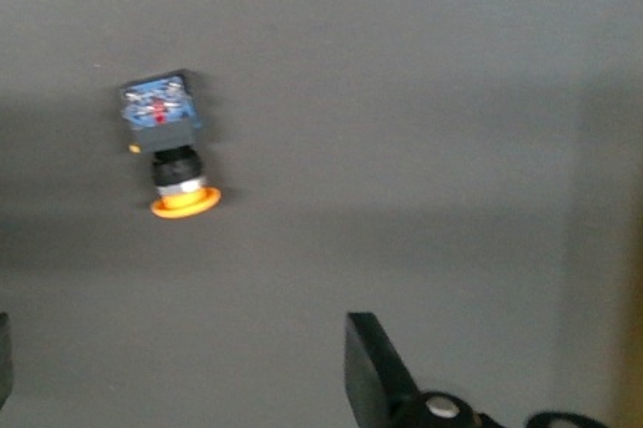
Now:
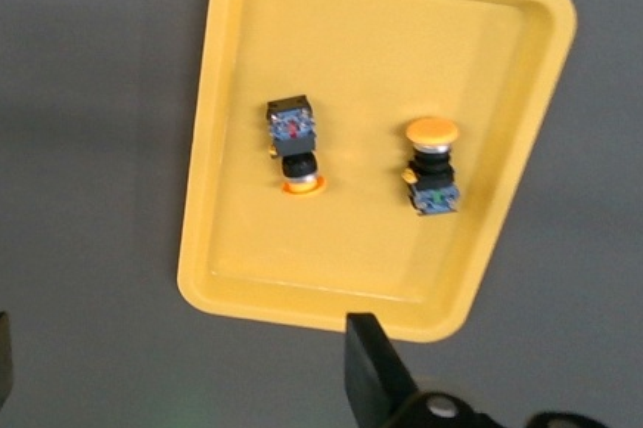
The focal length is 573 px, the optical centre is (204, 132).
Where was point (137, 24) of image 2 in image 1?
[567, 161]
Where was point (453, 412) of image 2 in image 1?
on the gripper
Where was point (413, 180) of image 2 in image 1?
out of view
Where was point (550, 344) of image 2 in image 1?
out of view
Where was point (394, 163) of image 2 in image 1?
out of view
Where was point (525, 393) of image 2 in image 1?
out of view
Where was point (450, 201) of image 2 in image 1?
out of view
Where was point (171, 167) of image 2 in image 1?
[608, 348]
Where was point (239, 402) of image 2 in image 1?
out of view
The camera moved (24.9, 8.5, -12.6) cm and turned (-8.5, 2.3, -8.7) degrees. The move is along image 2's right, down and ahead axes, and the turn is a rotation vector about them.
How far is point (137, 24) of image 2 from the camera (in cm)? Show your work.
Same point in image 1: (567, 161)
Lens distortion: small
Corrected for the turn = (567, 161) rotated by (8.5, -2.3, 8.7) degrees = (533, 128)
Parallax in x = 533 - 137 = 396 px
Pixels from centre = 533 - 204 = 329 px
Depth = (focal length * move right - pixels from centre * move ahead) / parallax = (573 * 24.9 - 329 * (-12.6)) / 396 = (14267.7 - (-4145.4)) / 396 = 18413.1 / 396 = 46.5 cm
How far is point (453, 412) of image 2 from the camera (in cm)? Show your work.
Same point in image 1: it moves with the camera, so can't triangulate
Estimated depth ~ 10.1 cm
